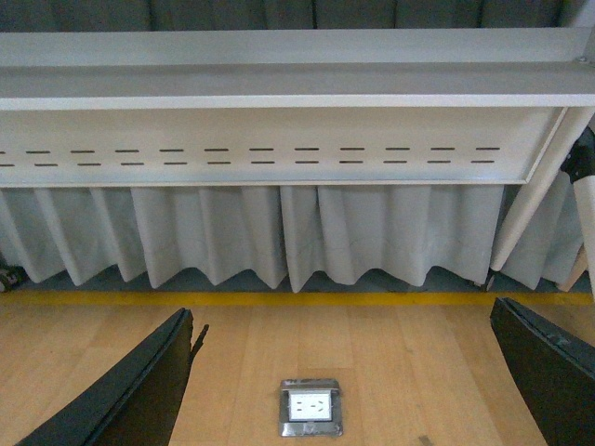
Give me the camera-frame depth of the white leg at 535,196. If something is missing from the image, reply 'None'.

29.9 inches

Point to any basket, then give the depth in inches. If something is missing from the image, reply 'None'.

None

